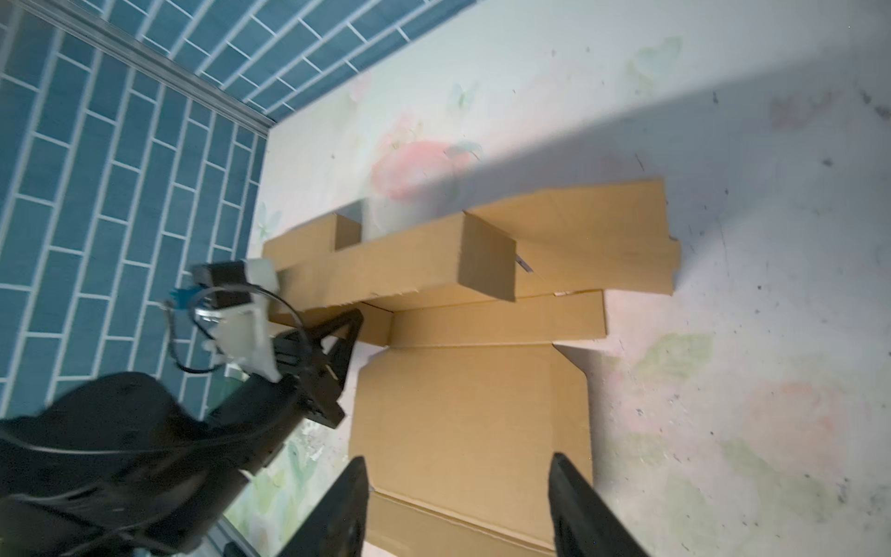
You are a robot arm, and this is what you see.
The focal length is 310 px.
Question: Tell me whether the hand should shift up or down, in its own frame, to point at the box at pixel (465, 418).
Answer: Move down.

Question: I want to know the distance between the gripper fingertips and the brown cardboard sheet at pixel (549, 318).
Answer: I estimate 7.6 inches.

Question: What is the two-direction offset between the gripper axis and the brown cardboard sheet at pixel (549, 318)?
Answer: It's 3.3 inches right and 2.0 inches down.

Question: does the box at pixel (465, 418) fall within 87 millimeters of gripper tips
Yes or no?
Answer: no

